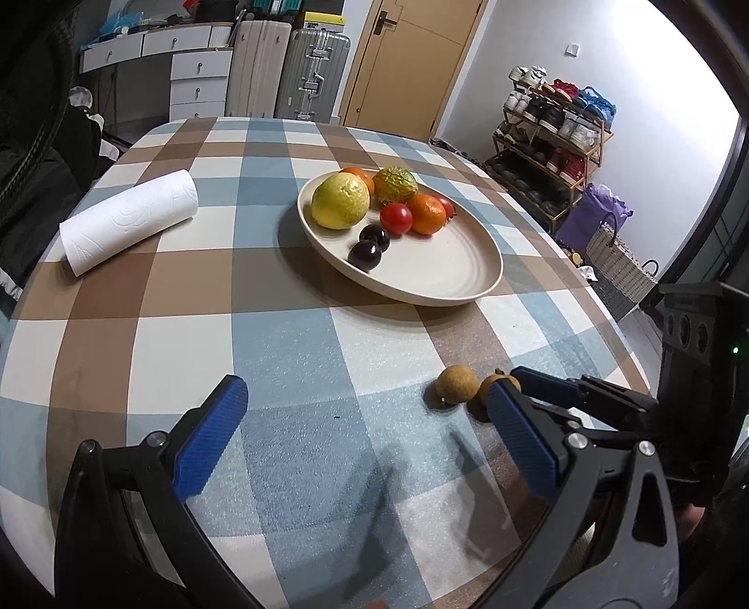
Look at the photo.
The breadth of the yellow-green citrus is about 5.8 centimeters.
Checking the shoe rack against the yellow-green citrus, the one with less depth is the yellow-green citrus.
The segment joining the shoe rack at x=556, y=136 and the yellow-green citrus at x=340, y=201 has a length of 190.6 centimeters.
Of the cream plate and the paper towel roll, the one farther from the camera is the cream plate.
